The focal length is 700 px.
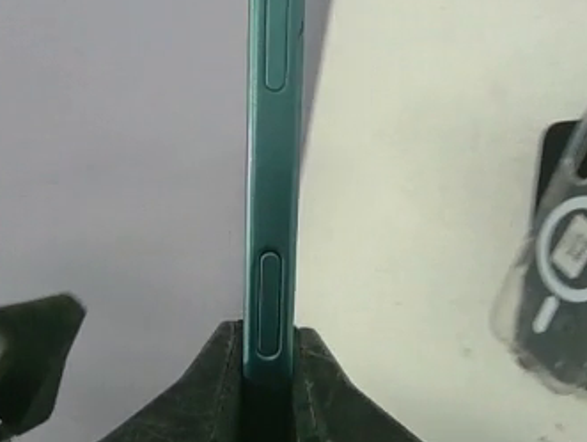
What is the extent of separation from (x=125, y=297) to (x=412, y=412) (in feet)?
1.092

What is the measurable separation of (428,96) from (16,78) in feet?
1.203

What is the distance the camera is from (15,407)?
29.6 cm

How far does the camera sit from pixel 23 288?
658mm

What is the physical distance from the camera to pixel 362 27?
2.077 feet

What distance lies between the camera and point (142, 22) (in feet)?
2.212

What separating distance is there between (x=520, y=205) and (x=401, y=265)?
12.4cm

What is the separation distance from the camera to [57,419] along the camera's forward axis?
689 mm

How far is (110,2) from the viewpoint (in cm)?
65.9

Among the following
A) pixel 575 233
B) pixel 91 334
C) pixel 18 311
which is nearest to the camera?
pixel 18 311

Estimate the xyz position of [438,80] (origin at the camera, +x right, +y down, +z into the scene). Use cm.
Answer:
(10.8, -10.4, 52.5)

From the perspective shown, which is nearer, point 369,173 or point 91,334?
point 369,173

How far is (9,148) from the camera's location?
0.636 metres

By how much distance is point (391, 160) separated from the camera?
568 mm

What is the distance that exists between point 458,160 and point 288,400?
404 millimetres

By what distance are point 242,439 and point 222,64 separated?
633mm

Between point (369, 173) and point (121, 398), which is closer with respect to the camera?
point (369, 173)

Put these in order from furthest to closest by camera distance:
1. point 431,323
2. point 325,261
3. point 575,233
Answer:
point 325,261 > point 431,323 > point 575,233

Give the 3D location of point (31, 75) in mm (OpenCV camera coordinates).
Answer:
(-239, -132, 636)

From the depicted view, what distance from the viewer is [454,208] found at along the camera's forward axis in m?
0.491

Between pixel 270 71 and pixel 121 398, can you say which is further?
pixel 121 398

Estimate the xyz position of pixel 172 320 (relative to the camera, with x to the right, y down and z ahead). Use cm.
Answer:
(-12.7, 10.5, 73.0)

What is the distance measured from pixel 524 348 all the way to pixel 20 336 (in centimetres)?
28.0
